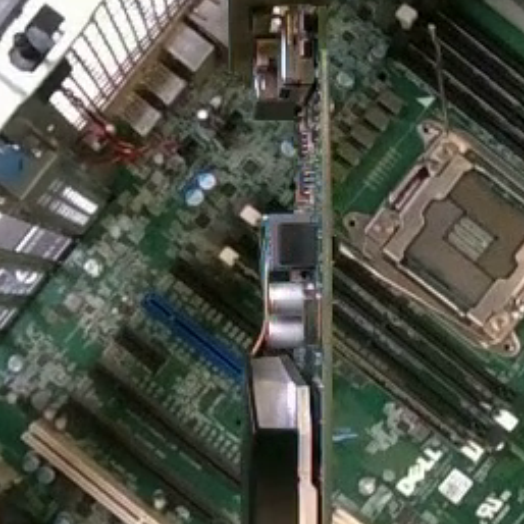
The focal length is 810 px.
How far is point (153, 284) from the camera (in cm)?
37.7
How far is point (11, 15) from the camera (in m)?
0.398
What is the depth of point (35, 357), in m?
0.379
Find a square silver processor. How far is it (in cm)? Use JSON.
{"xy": [465, 243], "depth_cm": 37.4}
